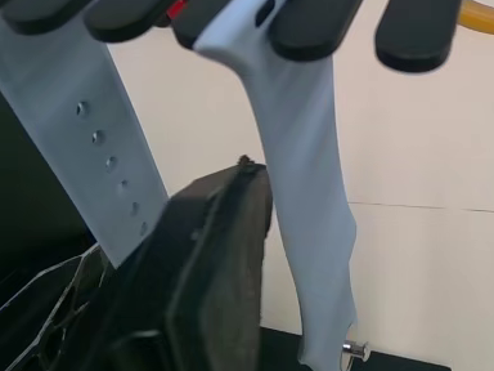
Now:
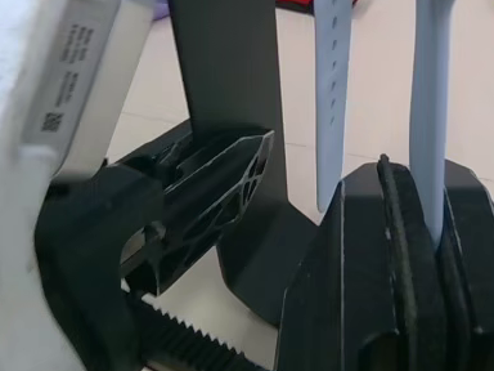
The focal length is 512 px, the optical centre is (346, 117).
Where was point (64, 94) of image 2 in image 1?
out of view
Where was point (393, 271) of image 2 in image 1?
on the gripper
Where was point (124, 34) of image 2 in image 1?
out of view
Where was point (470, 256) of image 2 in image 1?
on the gripper
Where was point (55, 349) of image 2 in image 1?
out of view
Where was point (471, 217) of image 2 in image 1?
on the gripper
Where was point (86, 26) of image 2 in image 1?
out of view
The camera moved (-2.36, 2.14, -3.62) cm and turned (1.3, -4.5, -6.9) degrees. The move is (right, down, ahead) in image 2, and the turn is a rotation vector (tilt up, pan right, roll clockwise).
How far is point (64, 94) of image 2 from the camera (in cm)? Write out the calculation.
Match in image 1: out of view, so can't triangulate
Depth ≈ 7.8 cm
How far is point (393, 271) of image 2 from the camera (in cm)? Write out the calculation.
Match in image 1: it moves with the camera, so can't triangulate
Depth ≈ 6.2 cm
